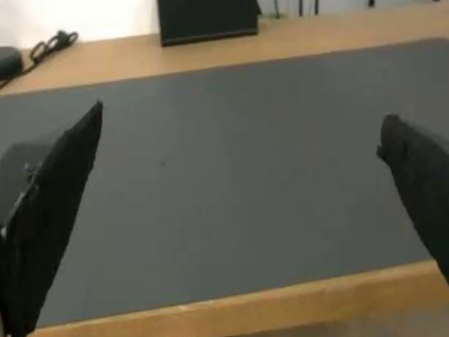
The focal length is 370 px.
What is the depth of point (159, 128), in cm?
44.3
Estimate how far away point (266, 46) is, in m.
0.681
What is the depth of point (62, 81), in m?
0.620
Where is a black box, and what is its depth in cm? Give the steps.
Location: (209, 5)
Edges: (158, 11), (257, 1)
Apparent size = √((257 - 158)² + (11 - 1)²) = 100 px
Actual size ≈ 19.4 cm
Depth = focal length · actual size / apparent size = 370 · 19.4 / 100 = 71.8 cm
